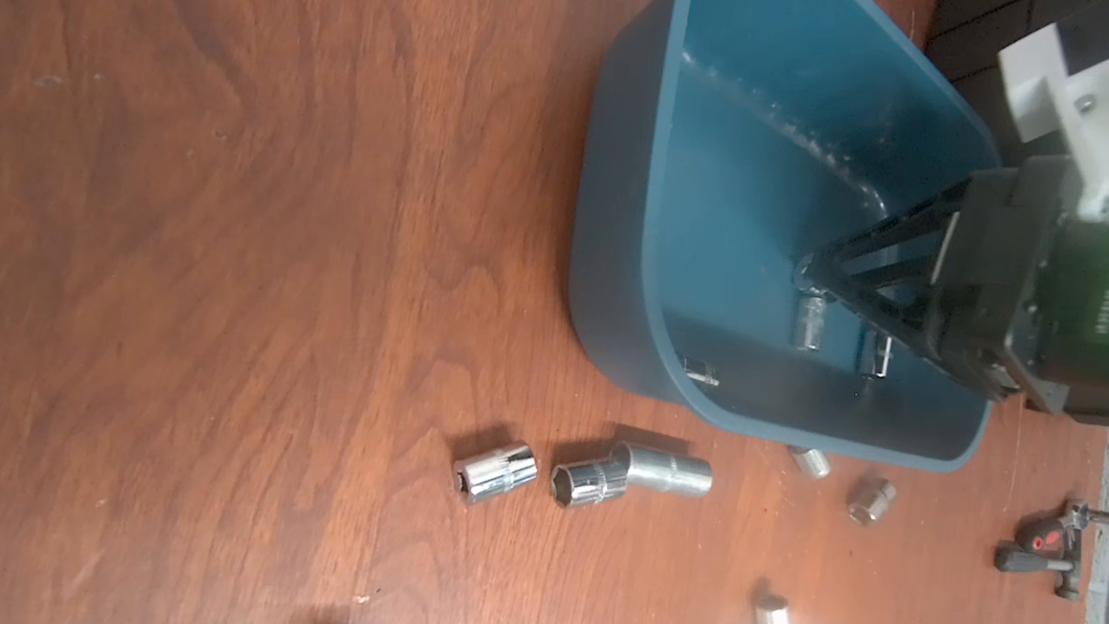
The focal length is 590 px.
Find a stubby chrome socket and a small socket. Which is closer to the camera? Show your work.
Stubby chrome socket: at (498, 471), depth ≈ 20.0 cm
Small socket: at (876, 493), depth ≈ 35.2 cm
Comparison: 20.0 < 35.2
Closer to the camera: stubby chrome socket
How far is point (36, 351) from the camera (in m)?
0.14
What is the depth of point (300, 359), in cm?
17.7
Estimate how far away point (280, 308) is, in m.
0.17
